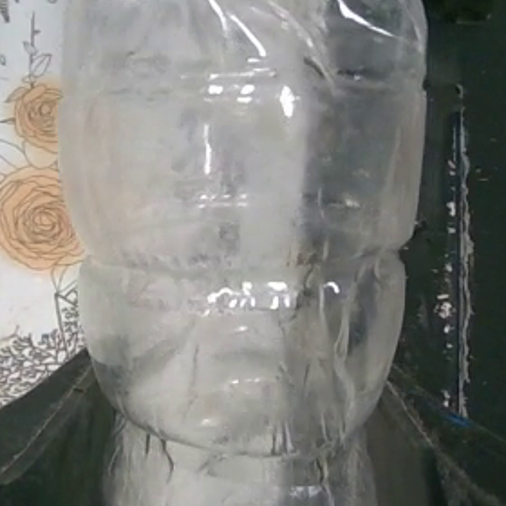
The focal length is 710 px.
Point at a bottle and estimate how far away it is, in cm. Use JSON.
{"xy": [243, 127], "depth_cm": 9.1}
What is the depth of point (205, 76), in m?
0.092
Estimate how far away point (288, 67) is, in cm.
9.1
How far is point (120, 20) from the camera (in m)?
0.096
